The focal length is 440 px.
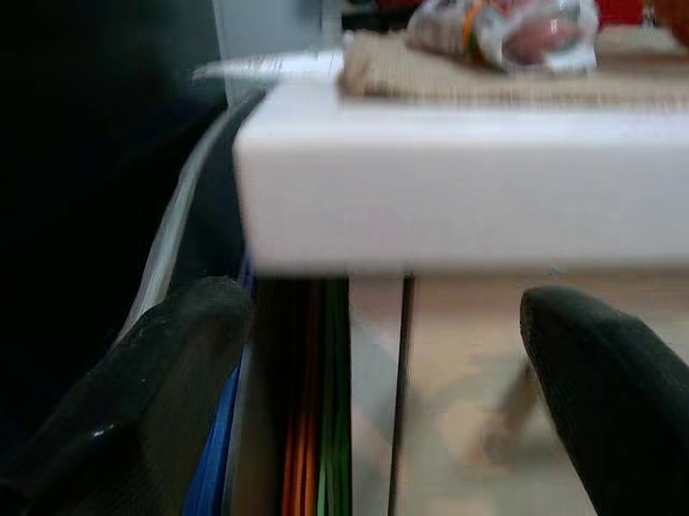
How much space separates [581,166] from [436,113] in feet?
0.130

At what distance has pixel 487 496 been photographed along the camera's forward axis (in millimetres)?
205

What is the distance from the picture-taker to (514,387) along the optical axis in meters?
0.165

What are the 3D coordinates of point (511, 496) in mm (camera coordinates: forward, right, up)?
(205, 77, -115)

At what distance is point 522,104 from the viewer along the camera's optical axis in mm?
130

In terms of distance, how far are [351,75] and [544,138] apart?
0.202 ft

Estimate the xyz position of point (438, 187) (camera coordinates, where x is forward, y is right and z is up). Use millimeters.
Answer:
(112, 23, 17)

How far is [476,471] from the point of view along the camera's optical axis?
196mm

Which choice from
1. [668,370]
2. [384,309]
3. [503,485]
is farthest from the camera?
[503,485]

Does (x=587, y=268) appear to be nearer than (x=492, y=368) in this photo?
Yes

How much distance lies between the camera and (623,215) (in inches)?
4.63

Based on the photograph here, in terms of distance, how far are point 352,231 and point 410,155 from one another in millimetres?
25

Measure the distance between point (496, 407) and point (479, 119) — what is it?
115mm

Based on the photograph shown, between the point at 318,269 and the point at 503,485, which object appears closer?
the point at 318,269

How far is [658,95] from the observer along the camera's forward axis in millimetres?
128

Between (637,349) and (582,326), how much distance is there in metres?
0.010

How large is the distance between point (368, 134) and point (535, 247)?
58 millimetres

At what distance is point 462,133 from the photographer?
10.8cm

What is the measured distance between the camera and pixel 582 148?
109 mm

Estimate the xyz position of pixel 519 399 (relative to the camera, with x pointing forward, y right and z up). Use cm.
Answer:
(16.8, 6.6, -5.6)

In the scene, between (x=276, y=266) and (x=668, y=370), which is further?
(x=276, y=266)

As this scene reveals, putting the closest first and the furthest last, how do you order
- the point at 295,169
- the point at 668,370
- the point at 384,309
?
1. the point at 668,370
2. the point at 295,169
3. the point at 384,309

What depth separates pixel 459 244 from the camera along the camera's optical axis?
12.2cm
